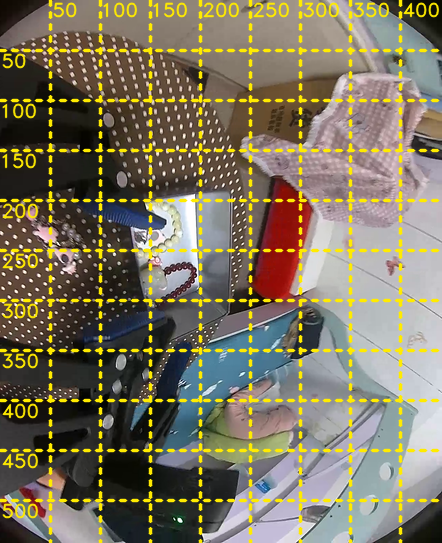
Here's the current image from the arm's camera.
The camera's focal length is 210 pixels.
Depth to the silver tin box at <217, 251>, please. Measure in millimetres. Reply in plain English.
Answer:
About 227 mm.
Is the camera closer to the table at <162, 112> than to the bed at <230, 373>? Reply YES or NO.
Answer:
YES
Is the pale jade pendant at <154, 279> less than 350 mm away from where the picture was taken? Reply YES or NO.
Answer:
YES
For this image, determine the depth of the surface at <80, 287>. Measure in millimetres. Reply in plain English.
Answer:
Looks like 195 mm.
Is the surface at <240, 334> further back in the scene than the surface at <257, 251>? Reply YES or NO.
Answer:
NO
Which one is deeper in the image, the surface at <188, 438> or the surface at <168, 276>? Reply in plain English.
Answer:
The surface at <188, 438>, by depth.
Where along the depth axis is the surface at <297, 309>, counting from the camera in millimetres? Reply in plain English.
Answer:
That's 1324 mm.
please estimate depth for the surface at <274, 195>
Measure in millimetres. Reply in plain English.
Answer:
Around 1231 mm.
